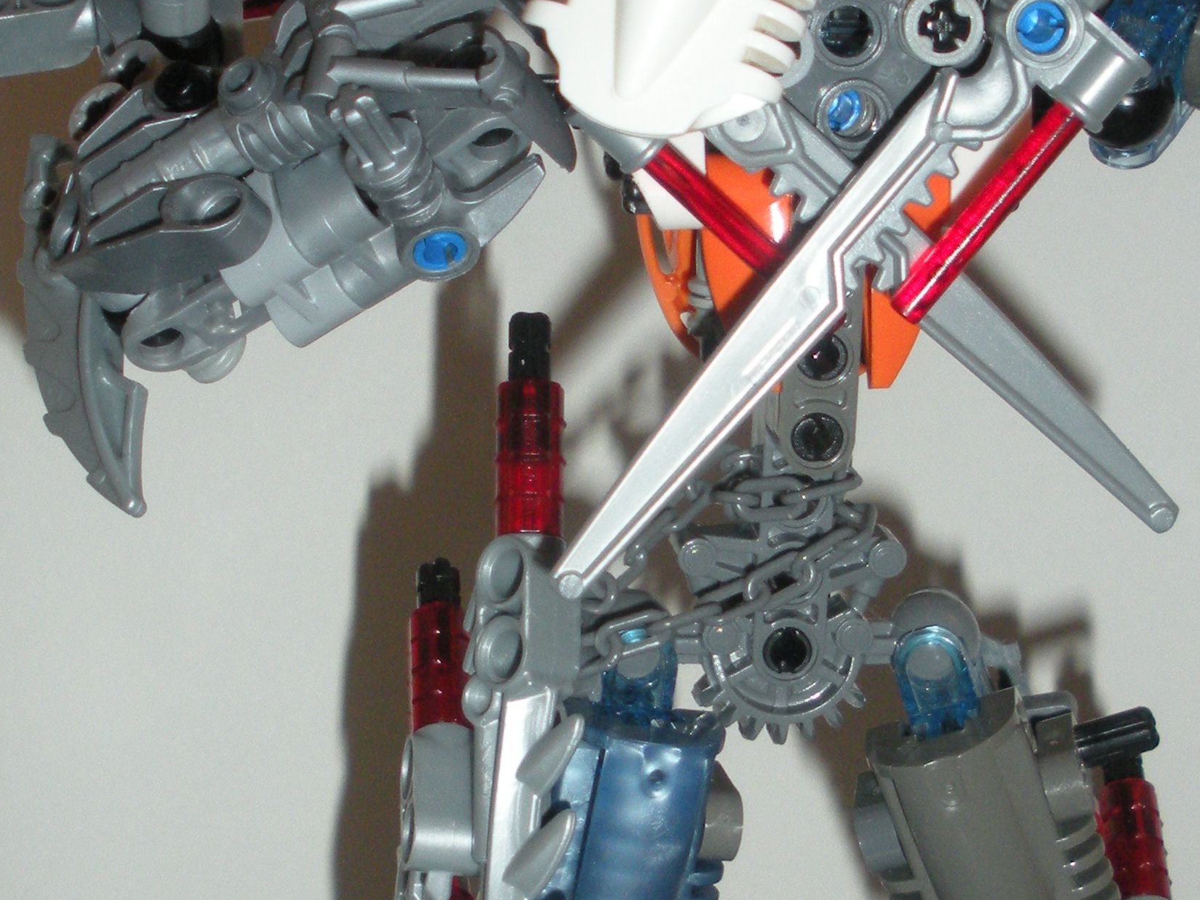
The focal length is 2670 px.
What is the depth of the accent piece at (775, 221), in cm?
27.2
